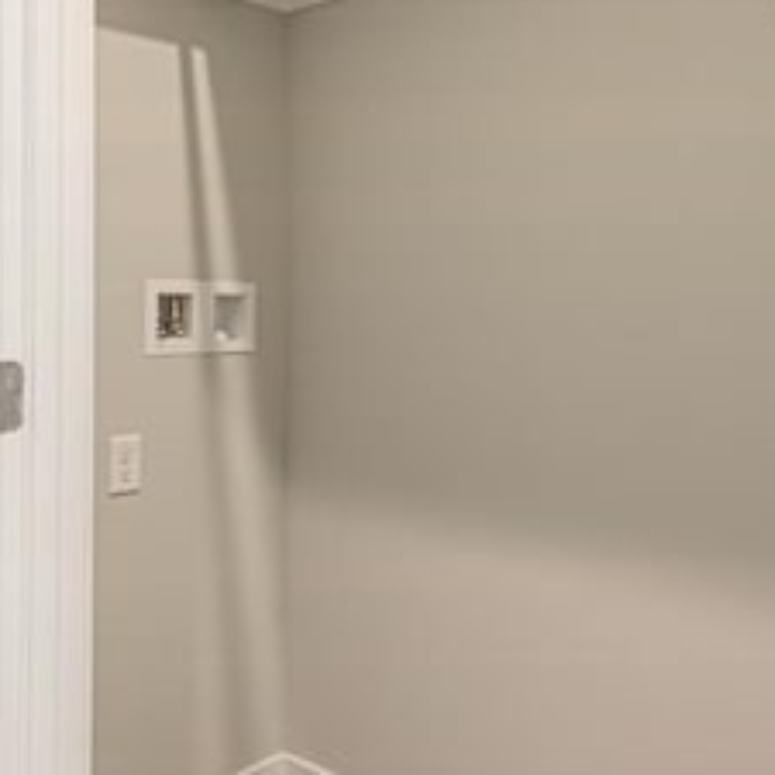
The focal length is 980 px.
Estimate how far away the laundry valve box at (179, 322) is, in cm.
235.0
